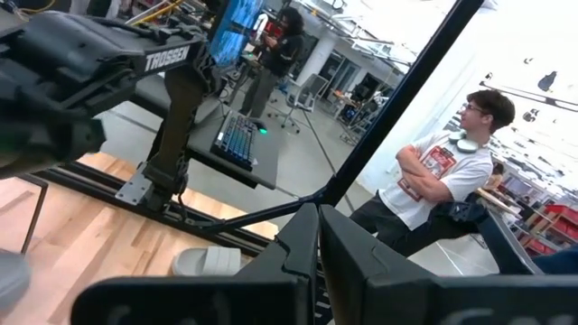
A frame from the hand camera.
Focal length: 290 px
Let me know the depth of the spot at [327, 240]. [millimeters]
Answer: 86 millimeters.
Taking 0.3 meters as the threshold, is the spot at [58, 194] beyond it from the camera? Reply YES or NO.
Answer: YES.
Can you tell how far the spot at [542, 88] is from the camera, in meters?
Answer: 3.547 meters.
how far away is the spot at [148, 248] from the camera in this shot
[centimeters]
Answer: 60.8 centimeters.
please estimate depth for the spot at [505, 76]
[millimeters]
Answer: 3659 millimeters.
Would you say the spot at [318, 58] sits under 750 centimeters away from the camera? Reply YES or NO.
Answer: YES.
